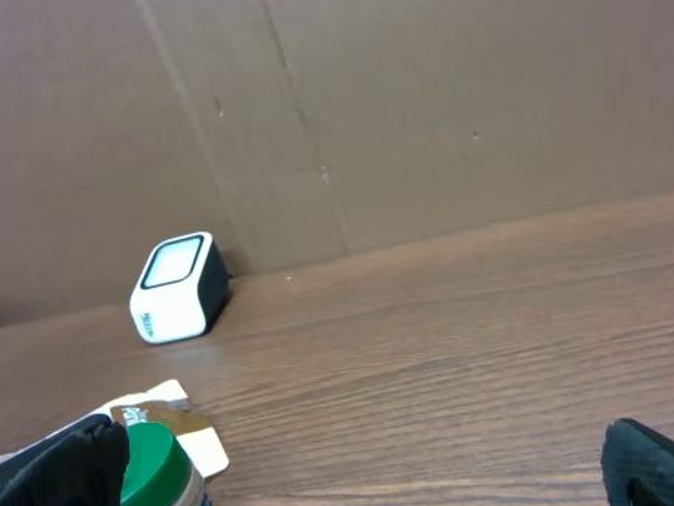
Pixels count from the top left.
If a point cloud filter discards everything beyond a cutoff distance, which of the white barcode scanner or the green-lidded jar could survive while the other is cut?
the green-lidded jar
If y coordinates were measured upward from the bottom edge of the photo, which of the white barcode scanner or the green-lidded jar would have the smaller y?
the green-lidded jar
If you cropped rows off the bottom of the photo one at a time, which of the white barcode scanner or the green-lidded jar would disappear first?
the green-lidded jar
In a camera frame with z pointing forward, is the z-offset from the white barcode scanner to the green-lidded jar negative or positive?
negative
